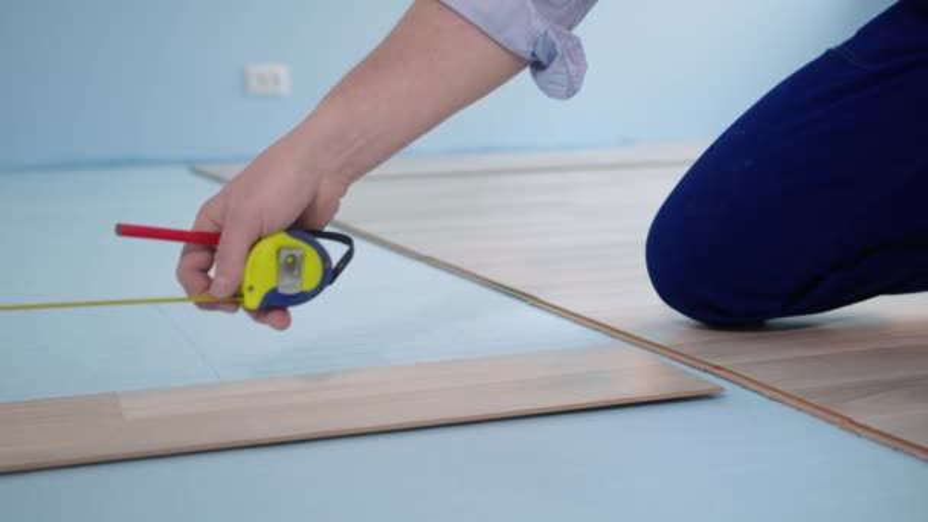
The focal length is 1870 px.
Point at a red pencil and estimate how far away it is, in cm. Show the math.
Pixel: (167, 234)
Edges: (116, 229), (219, 240)
Span in pixels = √((219 − 116)² + (240 − 229)²) = 104 px
Physical span ≈ 8.5 cm
Depth = focal length × physical span ÷ span in pixels = 1870 × 8.5 ÷ 104 = 152.8 cm
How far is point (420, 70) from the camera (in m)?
1.546
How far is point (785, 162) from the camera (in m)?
1.801
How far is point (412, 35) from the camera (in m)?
1.552
